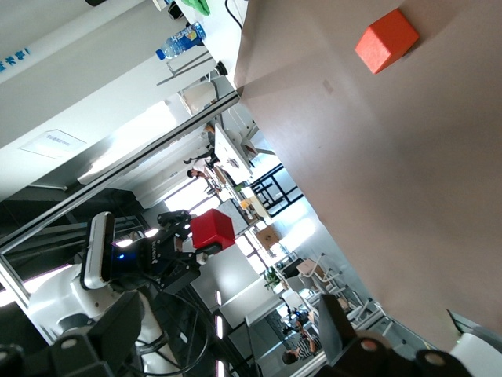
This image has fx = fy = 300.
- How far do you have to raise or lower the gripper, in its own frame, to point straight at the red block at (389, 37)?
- It's 22.8 centimetres up in the gripper's frame.
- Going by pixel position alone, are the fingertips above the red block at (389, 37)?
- No.
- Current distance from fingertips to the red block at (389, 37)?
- I'd put it at 38.8 centimetres.
